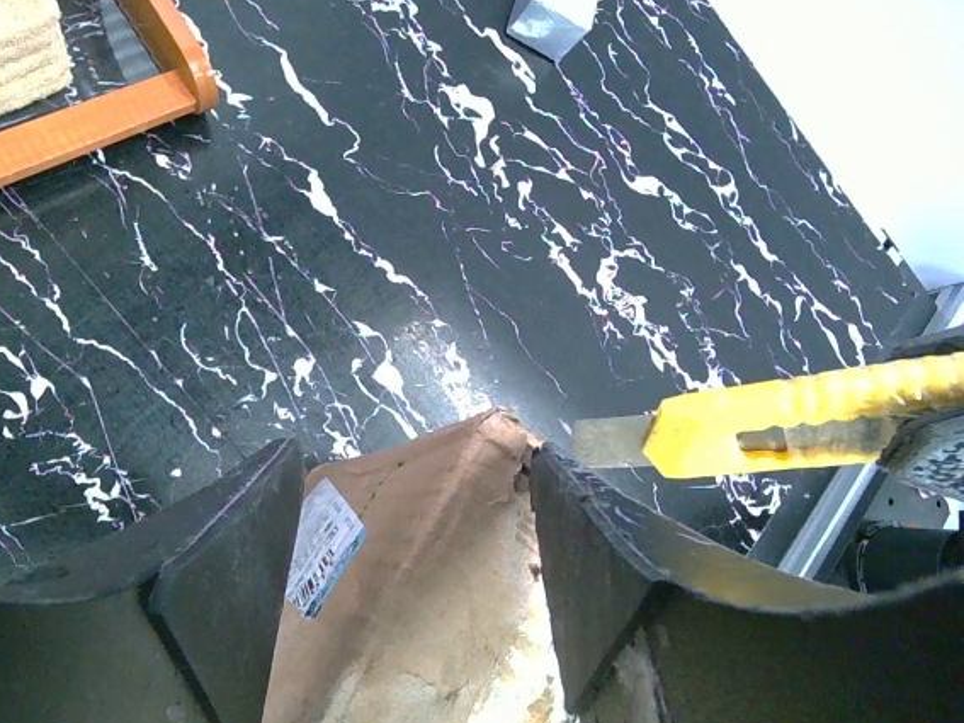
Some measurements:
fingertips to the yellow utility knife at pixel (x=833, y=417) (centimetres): 8.2
